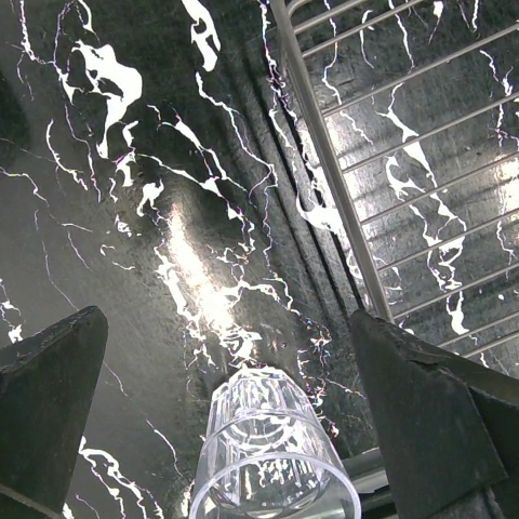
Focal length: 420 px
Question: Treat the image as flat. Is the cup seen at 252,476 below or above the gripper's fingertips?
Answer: below

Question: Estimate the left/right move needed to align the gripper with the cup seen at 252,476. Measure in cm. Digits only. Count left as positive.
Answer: -1.3

